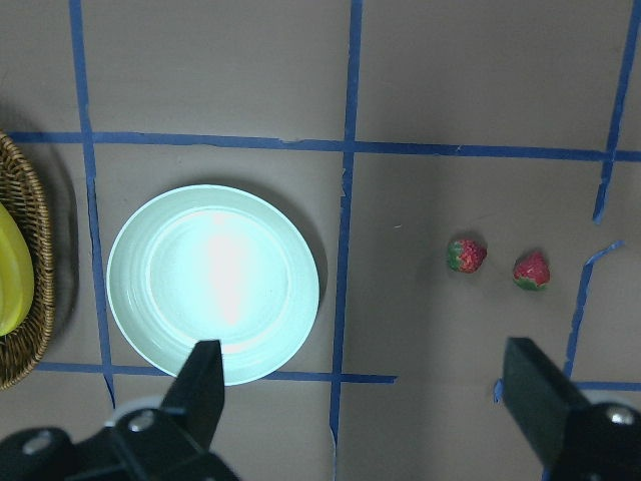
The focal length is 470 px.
1. Relative to my gripper, is the plate @ (x=210, y=263) on the left or the right?
left
2. How far does the hand need to go straight ahead to be even with the plate @ (x=210, y=263)? No need to be exact. Don't use digits.
twenty-eight centimetres
3. In this image, how far are the gripper's fingertips from the strawberry @ (x=466, y=255)? No need to be exact. Don't use digits.
twenty-nine centimetres
